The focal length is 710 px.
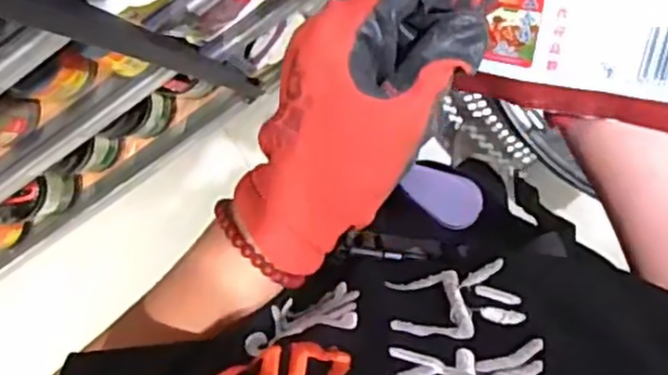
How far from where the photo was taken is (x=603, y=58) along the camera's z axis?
1.032 feet

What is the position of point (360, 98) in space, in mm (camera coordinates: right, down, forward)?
(10, -36, 278)

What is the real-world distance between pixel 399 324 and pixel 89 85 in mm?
694

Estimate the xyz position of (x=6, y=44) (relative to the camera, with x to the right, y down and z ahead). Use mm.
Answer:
(-276, -121, 573)

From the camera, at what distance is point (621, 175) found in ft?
1.067

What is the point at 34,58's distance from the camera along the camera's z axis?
0.593 m

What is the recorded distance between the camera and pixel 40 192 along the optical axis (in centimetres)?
108.8

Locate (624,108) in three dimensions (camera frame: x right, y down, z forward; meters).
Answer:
(0.128, -0.036, 0.321)

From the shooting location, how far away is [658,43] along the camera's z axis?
30.5cm

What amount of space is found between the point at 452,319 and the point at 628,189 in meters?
0.104

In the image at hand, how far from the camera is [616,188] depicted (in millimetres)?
327

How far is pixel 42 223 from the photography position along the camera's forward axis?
1.198 meters

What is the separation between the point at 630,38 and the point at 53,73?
0.652 metres

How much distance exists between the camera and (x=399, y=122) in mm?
284

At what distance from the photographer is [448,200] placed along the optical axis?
0.433m
